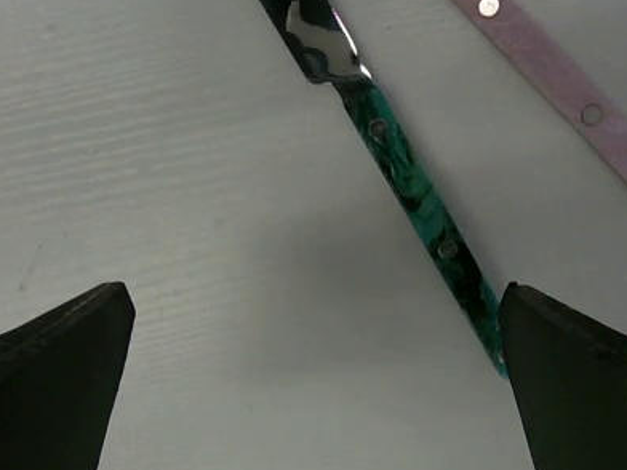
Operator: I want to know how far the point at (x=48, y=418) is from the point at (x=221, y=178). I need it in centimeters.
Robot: about 11.0 centimeters
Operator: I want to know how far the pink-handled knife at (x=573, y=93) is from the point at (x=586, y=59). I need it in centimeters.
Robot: about 1.0 centimeters
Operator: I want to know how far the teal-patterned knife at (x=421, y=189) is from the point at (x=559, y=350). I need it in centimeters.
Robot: about 9.3 centimeters
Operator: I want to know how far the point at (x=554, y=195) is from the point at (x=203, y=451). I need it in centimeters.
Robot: about 16.0 centimeters
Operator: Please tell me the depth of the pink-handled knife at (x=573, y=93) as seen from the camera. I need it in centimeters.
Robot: about 18.8 centimeters
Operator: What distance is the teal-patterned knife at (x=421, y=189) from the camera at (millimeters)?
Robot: about 198 millimeters
